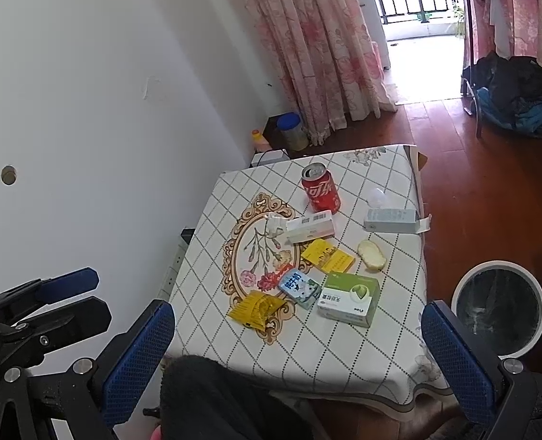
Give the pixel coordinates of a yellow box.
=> (328, 256)
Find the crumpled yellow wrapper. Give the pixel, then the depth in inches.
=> (255, 310), 19.7 inches
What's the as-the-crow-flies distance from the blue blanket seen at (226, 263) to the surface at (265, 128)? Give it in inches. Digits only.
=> Not visible
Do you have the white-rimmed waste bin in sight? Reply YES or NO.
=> YES
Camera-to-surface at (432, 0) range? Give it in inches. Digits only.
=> 72.7
